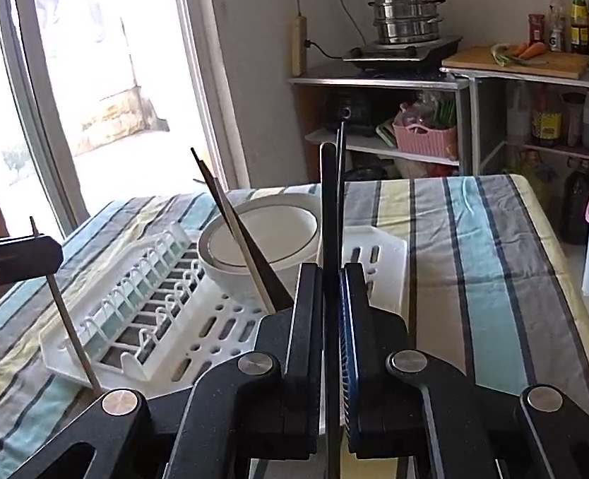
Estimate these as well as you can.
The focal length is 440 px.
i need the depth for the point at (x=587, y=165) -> 131.3 centimetres
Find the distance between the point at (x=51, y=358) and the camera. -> 41.6 centimetres
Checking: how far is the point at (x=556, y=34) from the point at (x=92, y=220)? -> 152.6 centimetres
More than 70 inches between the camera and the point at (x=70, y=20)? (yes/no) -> yes
